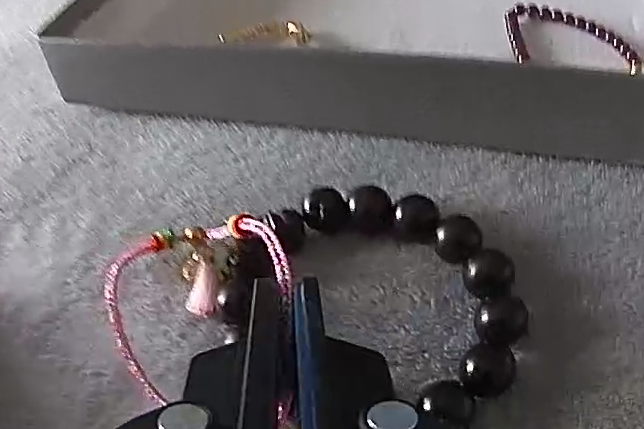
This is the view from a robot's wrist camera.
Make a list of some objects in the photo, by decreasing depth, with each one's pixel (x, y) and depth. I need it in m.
- gold bracelet: [293, 32]; 0.273 m
- black bead bracelet: [500, 318]; 0.146 m

